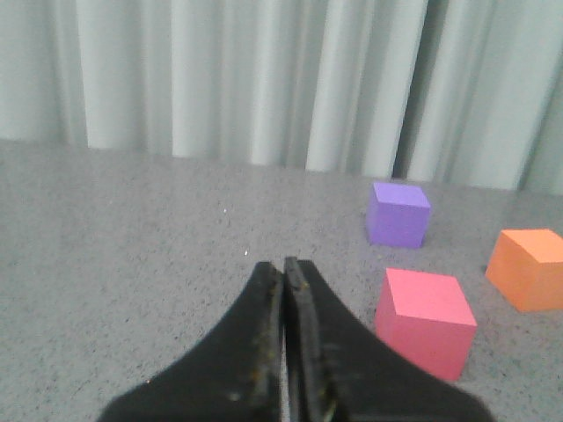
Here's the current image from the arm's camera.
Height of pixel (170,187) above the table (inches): 0
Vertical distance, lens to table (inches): 11
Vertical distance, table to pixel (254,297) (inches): 8
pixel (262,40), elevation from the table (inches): 8
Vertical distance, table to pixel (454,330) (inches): 2
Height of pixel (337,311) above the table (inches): 8
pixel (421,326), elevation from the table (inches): 2
